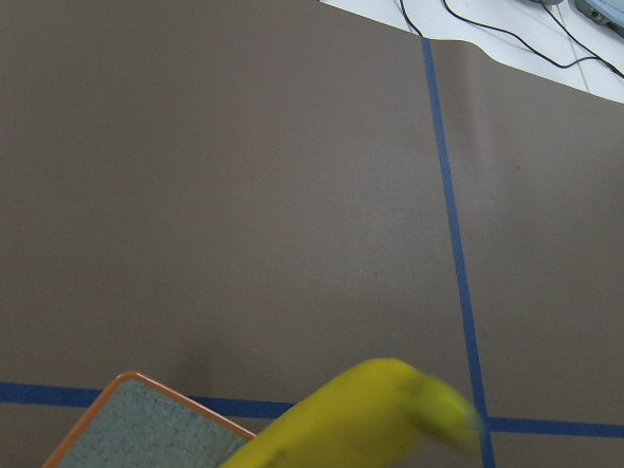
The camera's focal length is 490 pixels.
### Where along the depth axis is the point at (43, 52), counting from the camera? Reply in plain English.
35.9 cm or so.

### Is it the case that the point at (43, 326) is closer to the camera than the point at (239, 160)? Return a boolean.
True

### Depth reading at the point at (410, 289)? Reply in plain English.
The depth is 38.3 cm.

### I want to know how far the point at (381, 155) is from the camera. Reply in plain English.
The point at (381, 155) sits about 43.7 cm away.

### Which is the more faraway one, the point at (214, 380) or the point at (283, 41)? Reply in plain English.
The point at (283, 41) is deeper.

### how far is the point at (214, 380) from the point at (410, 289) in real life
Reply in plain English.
They're about 16.7 cm apart.

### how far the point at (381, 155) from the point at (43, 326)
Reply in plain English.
It's about 29.4 cm.

